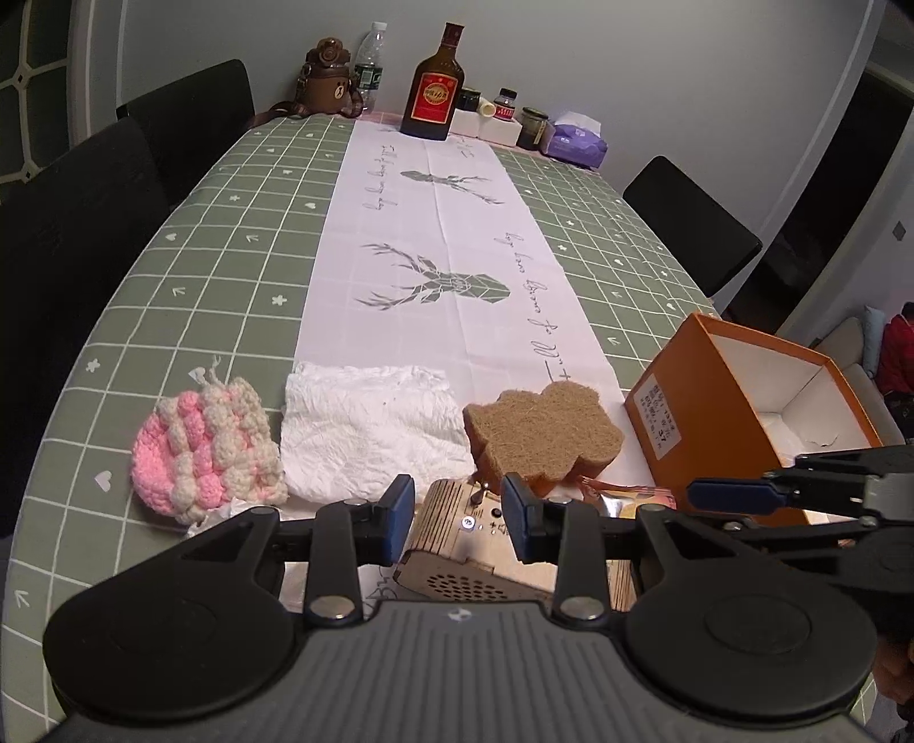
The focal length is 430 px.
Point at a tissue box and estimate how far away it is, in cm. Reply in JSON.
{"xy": [569, 143], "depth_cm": 87.6}
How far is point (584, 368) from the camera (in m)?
0.40
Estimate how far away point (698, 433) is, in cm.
28.7
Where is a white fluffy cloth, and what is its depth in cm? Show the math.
Location: (357, 429)
Endpoints: (281, 432), (464, 432)
Size in the image = 464 - 281 = 183 px
Real size: about 11.6 cm
Distance from the camera = focal length * real size / size in the image = 430 * 11.6 / 183 = 27.3 cm
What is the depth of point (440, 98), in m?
0.70
